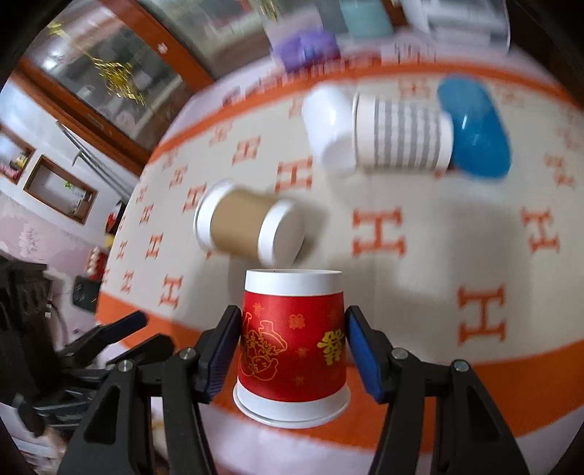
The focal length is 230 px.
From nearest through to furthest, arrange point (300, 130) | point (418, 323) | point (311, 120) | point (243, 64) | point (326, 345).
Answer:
point (326, 345)
point (418, 323)
point (311, 120)
point (300, 130)
point (243, 64)

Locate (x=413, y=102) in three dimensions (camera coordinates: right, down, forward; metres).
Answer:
(0.157, -0.193, 0.209)

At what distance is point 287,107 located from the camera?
1.016ft

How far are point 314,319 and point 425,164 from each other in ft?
0.534

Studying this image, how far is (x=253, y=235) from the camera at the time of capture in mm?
167

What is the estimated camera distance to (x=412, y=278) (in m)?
0.153

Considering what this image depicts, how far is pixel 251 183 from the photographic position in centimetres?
27.0

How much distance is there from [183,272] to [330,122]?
0.808 ft

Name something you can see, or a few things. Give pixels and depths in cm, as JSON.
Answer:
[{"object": "red paper cup", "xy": [292, 347], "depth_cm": 9.0}]

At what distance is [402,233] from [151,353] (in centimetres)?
20.6

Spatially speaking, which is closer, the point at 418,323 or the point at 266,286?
the point at 266,286

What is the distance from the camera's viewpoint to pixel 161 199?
14.99 inches

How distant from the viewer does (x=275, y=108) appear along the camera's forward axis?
32.3cm

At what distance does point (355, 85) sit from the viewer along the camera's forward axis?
26.5 cm

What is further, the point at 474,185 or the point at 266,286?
the point at 474,185

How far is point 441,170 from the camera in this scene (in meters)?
0.160

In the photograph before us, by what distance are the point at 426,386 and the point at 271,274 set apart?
8.1 cm

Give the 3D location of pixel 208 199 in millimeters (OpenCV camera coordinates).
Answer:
(-75, -46, 186)
